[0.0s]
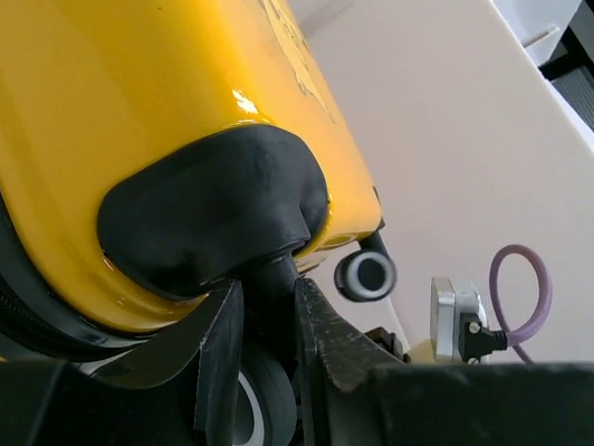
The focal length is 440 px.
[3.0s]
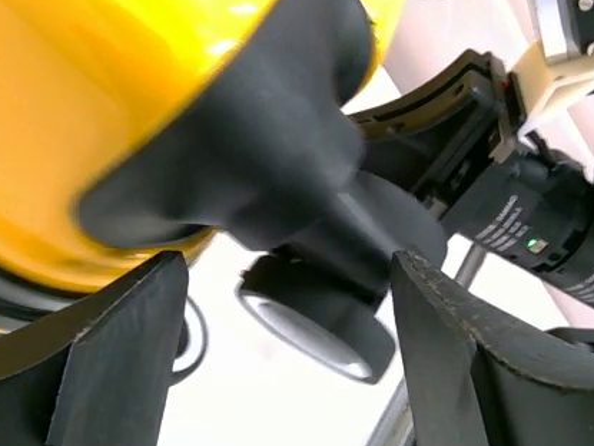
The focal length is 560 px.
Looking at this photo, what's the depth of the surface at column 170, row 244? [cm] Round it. about 16 cm
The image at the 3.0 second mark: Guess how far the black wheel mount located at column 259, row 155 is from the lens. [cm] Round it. about 13 cm
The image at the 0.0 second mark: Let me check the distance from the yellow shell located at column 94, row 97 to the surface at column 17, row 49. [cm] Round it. about 3 cm
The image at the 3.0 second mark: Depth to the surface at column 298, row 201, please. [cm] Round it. about 14 cm
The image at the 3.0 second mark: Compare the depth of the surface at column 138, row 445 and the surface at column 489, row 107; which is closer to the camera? the surface at column 138, row 445
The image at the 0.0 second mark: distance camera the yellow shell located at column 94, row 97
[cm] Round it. about 16 cm
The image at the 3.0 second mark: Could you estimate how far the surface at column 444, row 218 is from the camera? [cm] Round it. about 25 cm
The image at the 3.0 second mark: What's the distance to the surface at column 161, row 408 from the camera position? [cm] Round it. about 13 cm
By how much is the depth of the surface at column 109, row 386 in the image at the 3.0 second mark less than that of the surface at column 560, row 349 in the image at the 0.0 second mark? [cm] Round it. 55 cm
